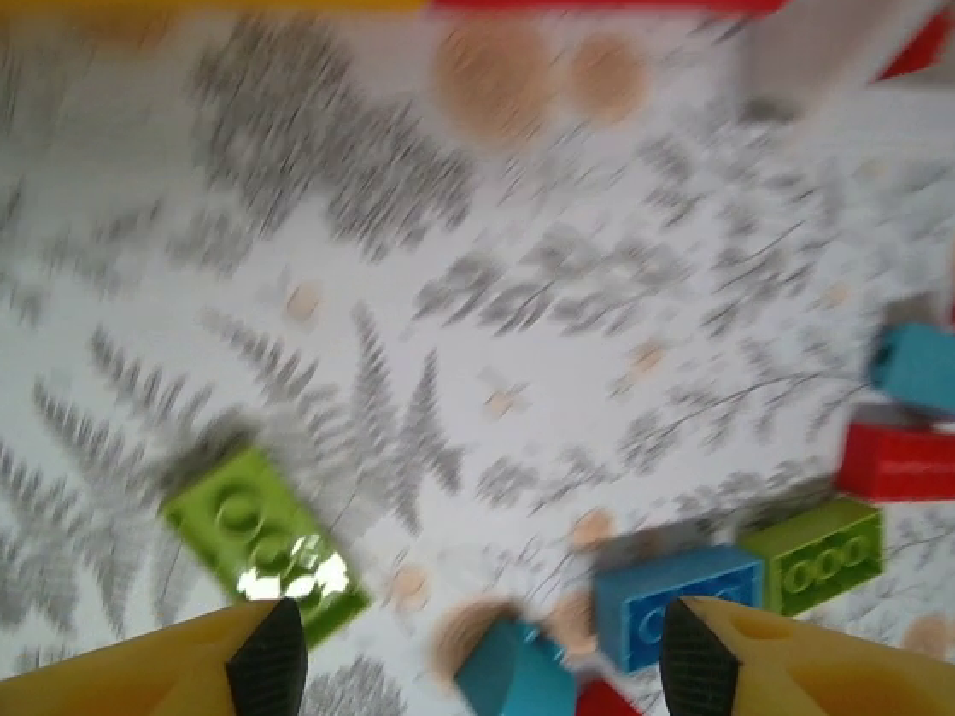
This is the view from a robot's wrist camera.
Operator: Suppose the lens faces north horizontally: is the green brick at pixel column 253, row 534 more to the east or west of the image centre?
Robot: West.
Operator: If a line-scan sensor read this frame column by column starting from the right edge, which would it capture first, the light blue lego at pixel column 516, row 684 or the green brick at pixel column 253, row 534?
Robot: The light blue lego.
